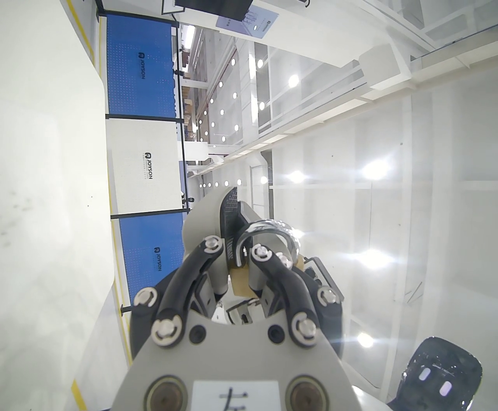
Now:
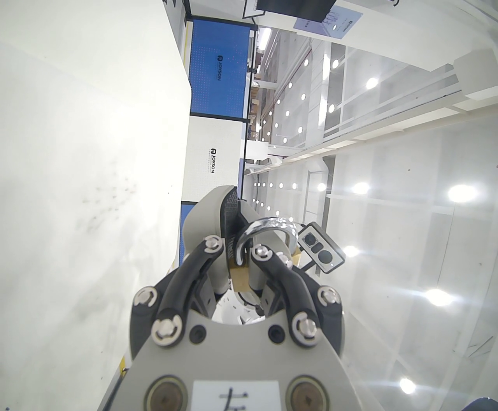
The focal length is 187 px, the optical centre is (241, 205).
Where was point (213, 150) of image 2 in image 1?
[147, 154]
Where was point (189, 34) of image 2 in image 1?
[103, 30]
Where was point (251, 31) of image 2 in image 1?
[172, 28]
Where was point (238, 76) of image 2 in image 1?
[164, 74]
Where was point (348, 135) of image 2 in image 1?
[279, 130]
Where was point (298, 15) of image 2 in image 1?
[219, 13]
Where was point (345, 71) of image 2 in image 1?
[269, 70]
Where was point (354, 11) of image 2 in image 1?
[271, 12]
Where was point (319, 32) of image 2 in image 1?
[241, 31]
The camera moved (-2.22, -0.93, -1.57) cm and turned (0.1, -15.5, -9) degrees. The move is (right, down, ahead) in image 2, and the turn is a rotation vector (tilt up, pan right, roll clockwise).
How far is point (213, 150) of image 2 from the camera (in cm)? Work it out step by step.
Same point in image 1: (147, 154)
Lens distortion: small
With the camera's turn undone = (147, 154) rotated by (-0.1, 15.5, 9) degrees = (212, 150)
Disparity in x = 212 − 213 = -1 px, too small to triangulate
Depth by eye ≈ 295.2 cm
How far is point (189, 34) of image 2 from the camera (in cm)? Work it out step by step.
Same point in image 1: (103, 30)
Lens distortion: too large to triangulate
Depth by eye ≈ 256.2 cm
